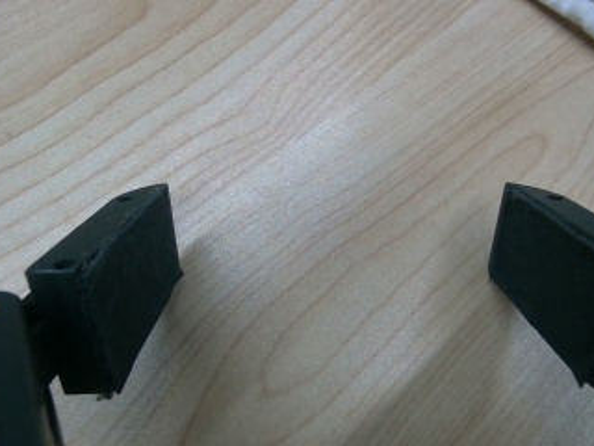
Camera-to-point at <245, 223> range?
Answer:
10.8 cm
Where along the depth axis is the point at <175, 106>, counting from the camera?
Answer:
12.3 cm
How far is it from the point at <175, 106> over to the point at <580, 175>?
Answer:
12.0 cm
